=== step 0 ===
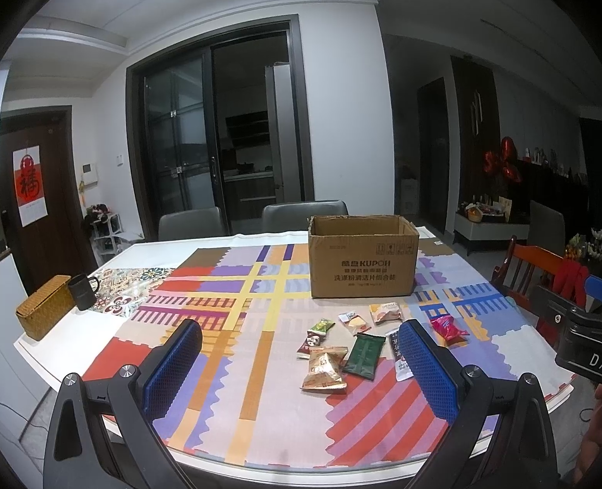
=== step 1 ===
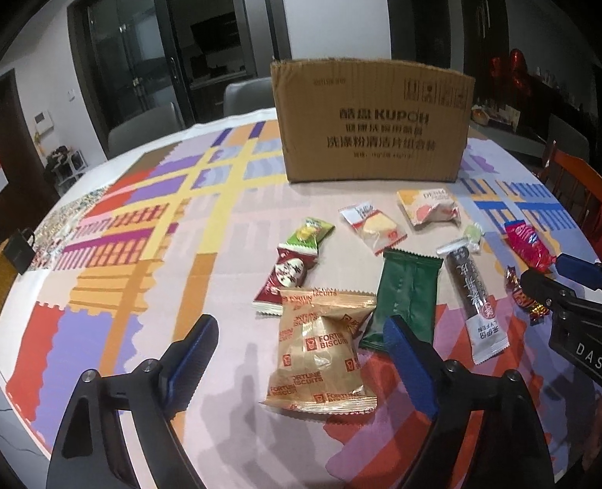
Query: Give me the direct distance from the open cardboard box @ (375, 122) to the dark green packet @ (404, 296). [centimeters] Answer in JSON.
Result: {"answer_cm": 18.7}
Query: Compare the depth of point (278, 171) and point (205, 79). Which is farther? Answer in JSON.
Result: {"answer": "point (205, 79)"}
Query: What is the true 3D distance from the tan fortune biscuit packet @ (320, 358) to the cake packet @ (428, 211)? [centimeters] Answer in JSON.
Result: {"answer_cm": 17.8}
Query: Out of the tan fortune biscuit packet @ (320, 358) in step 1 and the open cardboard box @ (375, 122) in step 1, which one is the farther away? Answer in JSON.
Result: {"answer": "open cardboard box"}
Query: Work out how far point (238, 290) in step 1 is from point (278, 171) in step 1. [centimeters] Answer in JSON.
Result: {"answer_cm": 20.2}
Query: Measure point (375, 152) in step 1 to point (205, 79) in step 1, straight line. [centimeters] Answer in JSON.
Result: {"answer_cm": 387.7}
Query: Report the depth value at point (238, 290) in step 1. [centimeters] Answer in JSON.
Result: {"answer_cm": 19.7}
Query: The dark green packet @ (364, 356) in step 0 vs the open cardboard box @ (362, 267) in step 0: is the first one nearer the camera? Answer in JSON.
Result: {"answer": true}
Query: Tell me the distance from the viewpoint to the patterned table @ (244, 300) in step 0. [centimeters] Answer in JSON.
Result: {"answer_cm": 55.5}
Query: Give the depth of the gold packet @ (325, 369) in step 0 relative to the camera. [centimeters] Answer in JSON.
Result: {"answer_cm": 31.3}
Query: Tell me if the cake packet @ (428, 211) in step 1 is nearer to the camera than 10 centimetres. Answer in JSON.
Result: {"answer": false}
